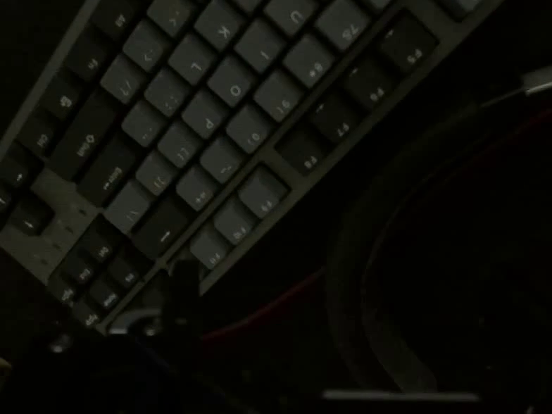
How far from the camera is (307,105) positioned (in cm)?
22.1

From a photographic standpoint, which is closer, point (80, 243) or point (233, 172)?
point (233, 172)

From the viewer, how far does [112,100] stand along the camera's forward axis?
0.768ft

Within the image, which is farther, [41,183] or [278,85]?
[41,183]

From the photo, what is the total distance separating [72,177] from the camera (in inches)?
9.88

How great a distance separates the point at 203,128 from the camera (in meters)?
0.226

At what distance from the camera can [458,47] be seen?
228 mm

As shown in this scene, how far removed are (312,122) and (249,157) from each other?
33mm

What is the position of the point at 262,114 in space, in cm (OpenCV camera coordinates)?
(-0.6, -3.9, 22.1)

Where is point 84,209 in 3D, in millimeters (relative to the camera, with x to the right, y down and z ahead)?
(-99, 1, 263)

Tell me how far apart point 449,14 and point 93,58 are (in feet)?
0.486

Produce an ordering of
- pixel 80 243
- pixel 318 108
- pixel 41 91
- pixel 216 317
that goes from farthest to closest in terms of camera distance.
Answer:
pixel 216 317 > pixel 80 243 > pixel 41 91 > pixel 318 108

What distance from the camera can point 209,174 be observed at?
0.236 m

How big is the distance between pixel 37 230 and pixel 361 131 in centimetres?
17.6

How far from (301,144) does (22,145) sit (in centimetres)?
14.3

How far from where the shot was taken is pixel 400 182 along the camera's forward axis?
0.214 m

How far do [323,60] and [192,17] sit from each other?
0.057 metres

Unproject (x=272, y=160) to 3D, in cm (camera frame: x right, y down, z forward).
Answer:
(-0.2, -2.1, 23.3)

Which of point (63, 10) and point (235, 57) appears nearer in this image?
point (235, 57)

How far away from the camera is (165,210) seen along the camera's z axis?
0.243 metres

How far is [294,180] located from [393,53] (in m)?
0.067

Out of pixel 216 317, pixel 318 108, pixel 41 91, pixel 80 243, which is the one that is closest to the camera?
pixel 318 108

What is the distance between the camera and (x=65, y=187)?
261mm
